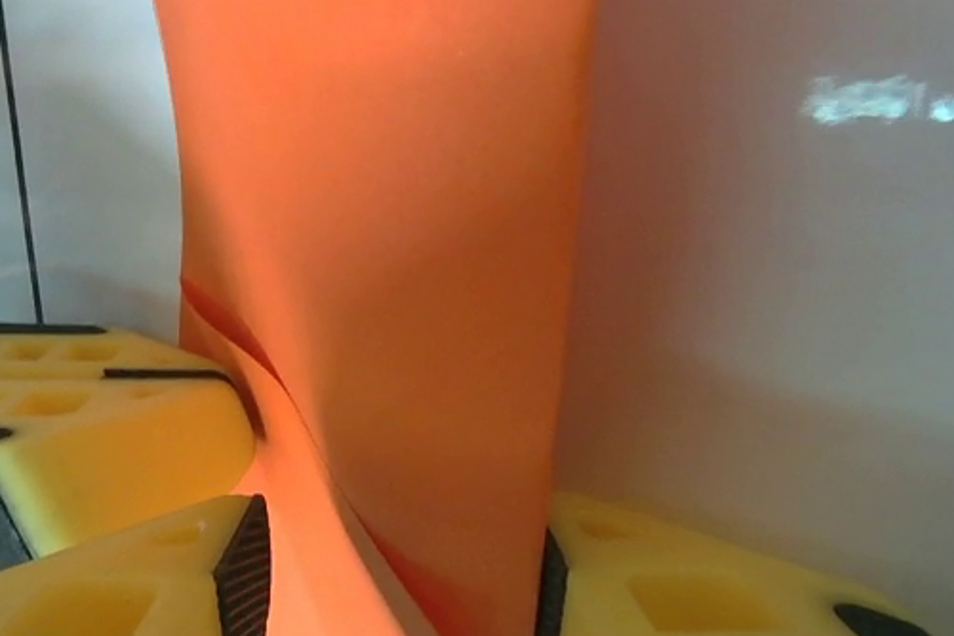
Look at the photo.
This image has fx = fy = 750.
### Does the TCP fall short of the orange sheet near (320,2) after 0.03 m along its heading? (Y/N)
N

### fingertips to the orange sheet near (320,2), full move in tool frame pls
left: 0.008 m, up: 0.060 m and forward: 0.017 m

